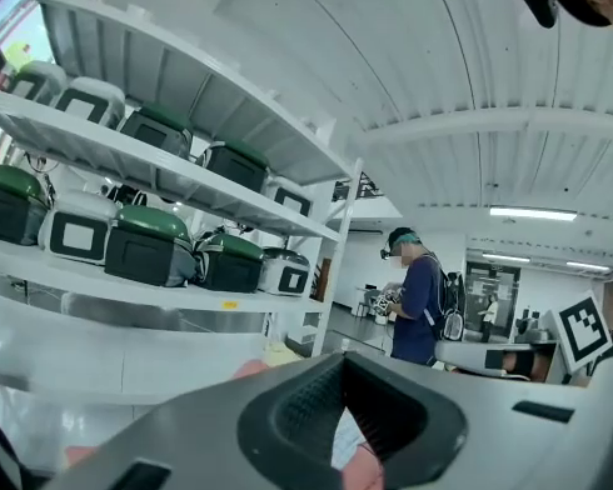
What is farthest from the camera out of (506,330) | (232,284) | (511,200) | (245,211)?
(506,330)

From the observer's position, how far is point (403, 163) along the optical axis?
2.229m

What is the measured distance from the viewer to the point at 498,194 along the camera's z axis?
1853mm

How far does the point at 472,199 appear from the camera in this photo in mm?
2282

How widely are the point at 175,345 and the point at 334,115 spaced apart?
85.72 inches

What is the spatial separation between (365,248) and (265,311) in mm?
4280

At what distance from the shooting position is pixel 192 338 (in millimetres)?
1045

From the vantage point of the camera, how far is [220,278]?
77.5cm

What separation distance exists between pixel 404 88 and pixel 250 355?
2.359m

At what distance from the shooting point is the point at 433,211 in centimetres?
303.5

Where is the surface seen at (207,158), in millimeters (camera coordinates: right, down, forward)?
(-418, -358, 729)

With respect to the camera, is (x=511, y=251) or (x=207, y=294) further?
(x=511, y=251)

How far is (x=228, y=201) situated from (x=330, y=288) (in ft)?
2.386

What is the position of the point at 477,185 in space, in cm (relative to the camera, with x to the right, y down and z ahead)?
(234.3, -89.4, 195.0)

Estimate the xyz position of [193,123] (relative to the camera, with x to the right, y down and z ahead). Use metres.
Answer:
(-0.699, -0.728, 0.984)

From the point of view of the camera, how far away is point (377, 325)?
3.642m

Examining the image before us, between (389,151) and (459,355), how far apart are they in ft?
8.354

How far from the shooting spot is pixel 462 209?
8.415 feet

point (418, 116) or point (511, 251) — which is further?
point (511, 251)

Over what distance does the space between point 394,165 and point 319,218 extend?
5.304 feet

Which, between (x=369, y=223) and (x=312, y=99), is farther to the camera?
(x=369, y=223)

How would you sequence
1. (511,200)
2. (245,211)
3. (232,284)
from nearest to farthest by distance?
1. (232,284)
2. (245,211)
3. (511,200)

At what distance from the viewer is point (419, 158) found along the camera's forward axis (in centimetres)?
201.5
